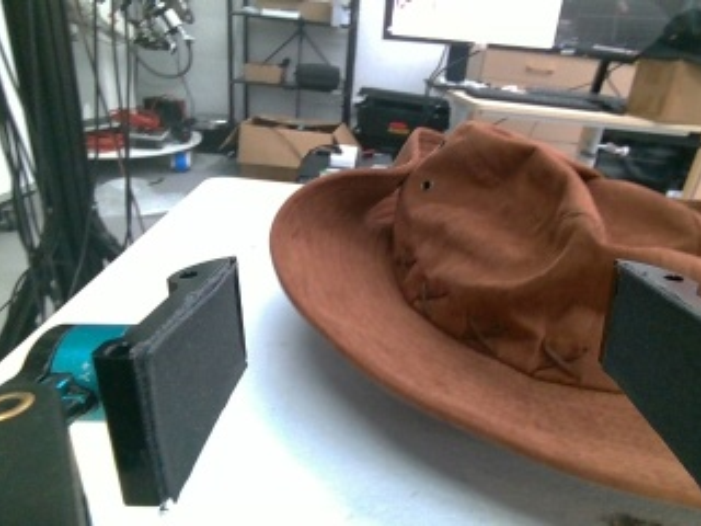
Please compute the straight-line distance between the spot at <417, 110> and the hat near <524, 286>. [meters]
2.822 meters
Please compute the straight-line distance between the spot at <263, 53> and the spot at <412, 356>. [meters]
3.433 meters
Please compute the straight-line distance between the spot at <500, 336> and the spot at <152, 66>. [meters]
3.620 meters
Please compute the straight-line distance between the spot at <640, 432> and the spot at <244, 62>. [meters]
3.507 meters
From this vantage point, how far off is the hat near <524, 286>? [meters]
0.205 meters
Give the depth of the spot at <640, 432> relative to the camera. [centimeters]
18.7 centimeters
